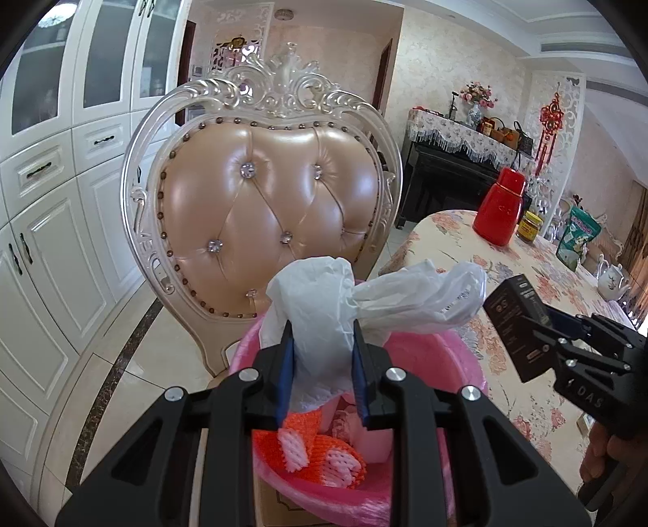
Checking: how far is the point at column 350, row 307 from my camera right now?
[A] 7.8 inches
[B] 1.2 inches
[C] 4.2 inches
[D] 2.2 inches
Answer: [C] 4.2 inches
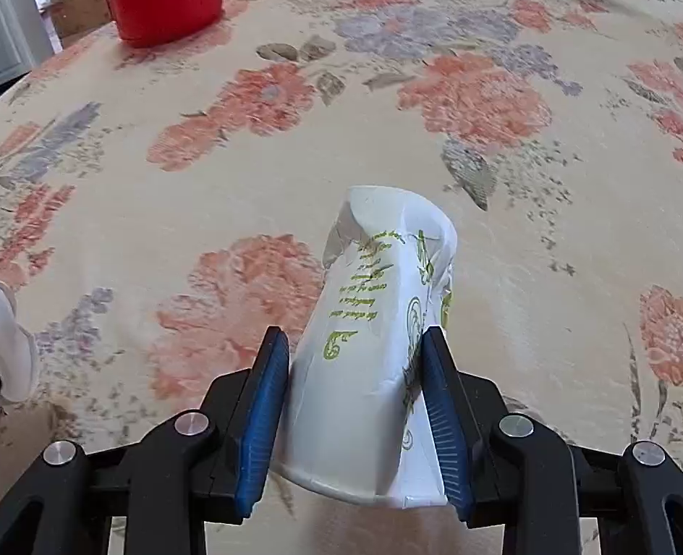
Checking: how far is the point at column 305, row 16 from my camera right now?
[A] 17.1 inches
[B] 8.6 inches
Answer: [A] 17.1 inches
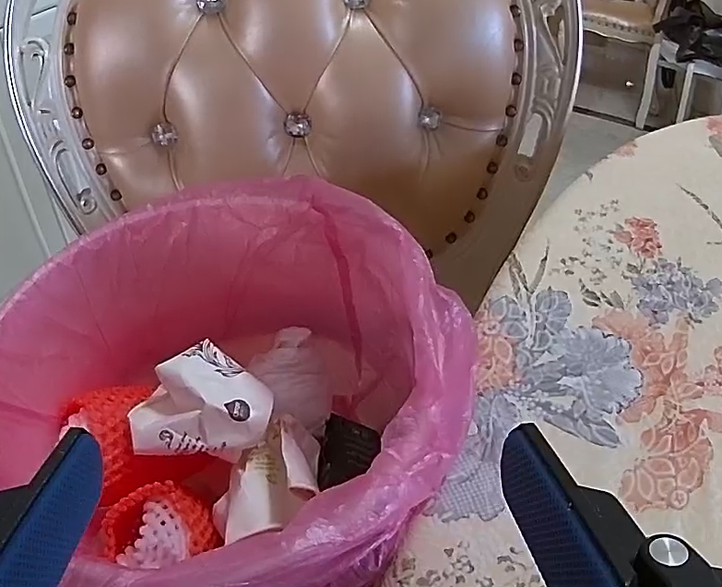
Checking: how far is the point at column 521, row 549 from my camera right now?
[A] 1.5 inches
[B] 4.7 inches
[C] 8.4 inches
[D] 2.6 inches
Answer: [C] 8.4 inches
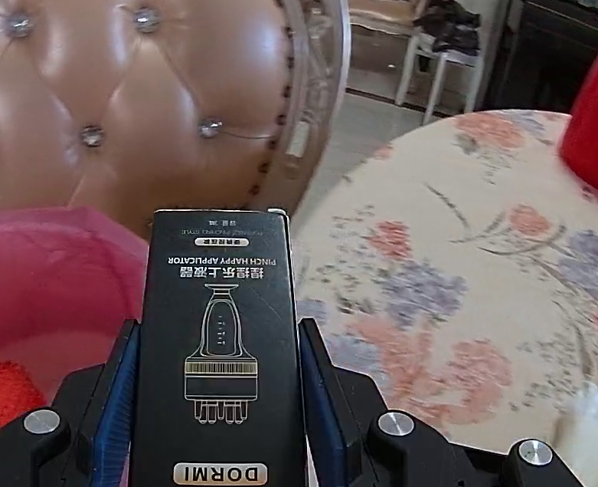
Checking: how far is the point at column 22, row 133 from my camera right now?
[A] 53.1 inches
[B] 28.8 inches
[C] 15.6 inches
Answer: [C] 15.6 inches
